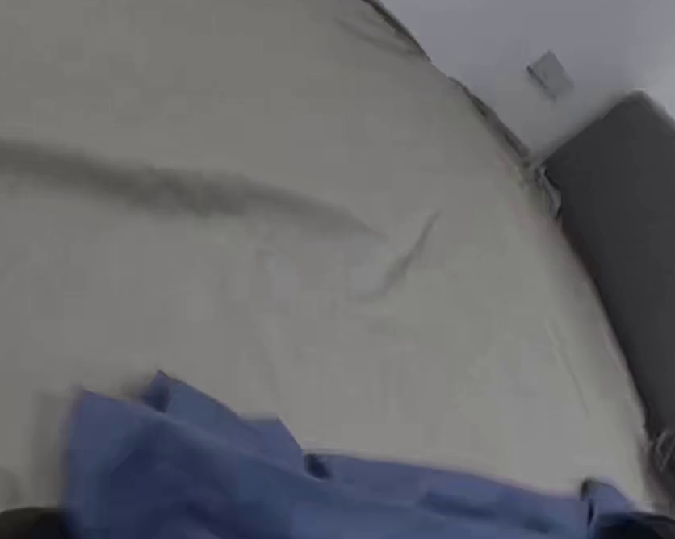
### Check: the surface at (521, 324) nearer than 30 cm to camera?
Nope.

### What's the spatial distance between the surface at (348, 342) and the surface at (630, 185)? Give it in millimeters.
It comes to 1250 mm.

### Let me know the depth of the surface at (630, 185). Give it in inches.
The camera is 45.7 in from the surface at (630, 185).

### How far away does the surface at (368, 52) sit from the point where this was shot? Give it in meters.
That's 0.756 m.

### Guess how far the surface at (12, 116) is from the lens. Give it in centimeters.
I'd say 19.2 cm.

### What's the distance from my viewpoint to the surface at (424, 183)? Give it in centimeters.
Estimated at 57.8 cm.

